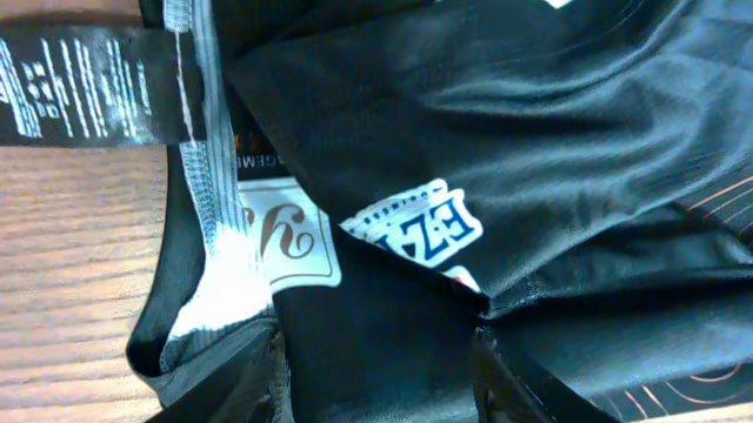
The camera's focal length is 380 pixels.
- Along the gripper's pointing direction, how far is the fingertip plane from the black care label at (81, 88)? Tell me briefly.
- About 1.3 inches.
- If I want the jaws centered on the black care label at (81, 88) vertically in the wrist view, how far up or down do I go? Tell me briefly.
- About 2.3 inches up.
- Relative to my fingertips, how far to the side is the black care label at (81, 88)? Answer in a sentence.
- I'd say 3.1 inches left.
